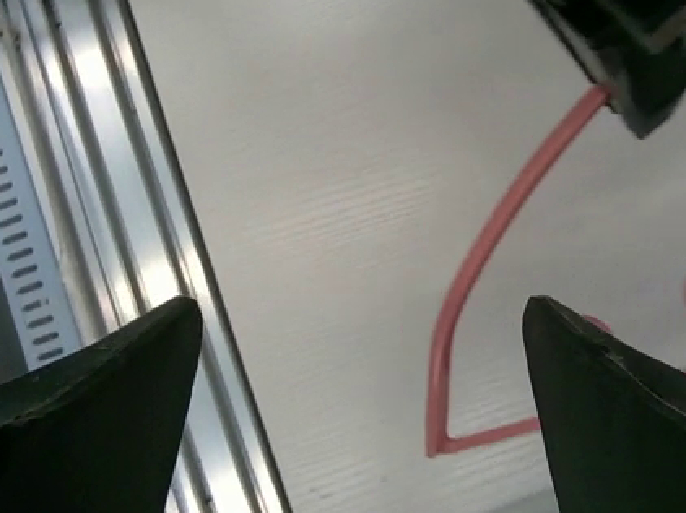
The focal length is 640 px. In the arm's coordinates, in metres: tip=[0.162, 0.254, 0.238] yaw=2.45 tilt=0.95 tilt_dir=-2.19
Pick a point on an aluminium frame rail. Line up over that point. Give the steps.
Aluminium frame rail: at (134, 232)
Going straight down, the gripper lands at: (403, 283)
Offset right in the image ≈ -0.165 m
Offset up in the image ≈ 0.030 m
Image right, in the arm's axes = (cos(yaw), sin(yaw)) = (cos(2.45), sin(2.45)) = (-0.770, 0.638)
Image up, in the arm's axes = (-sin(yaw), cos(yaw)) = (-0.638, -0.770)
Move = offset right × image right + offset up × image up = -0.165 × (-0.770, 0.638) + 0.030 × (-0.638, -0.770) = (0.108, -0.128) m
Target = tip + move = (0.162, 0.254) + (0.108, -0.128) = (0.270, 0.126) m
Length of the move = √(0.108² + (-0.128)²) = 0.167 m
Already lined up (within 0.02 m)? 0.167 ≥ 0.02, so no
